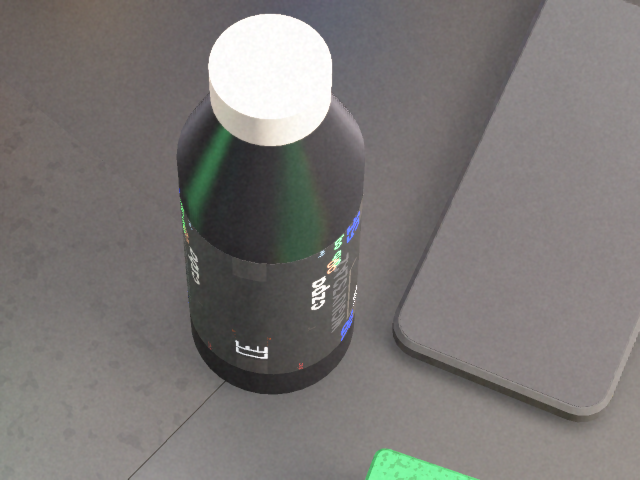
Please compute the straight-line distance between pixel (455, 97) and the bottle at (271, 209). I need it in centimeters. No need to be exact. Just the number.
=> 16
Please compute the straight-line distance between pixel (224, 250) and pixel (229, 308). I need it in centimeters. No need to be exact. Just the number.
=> 3
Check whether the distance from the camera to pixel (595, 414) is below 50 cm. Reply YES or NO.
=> NO
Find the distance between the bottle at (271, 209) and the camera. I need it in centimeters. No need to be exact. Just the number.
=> 56
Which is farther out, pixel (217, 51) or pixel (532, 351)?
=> pixel (532, 351)
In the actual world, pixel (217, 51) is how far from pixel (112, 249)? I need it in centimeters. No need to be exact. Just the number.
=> 15
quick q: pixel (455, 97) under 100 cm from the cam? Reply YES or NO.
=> YES
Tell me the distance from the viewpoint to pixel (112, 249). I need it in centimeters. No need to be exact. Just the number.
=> 67
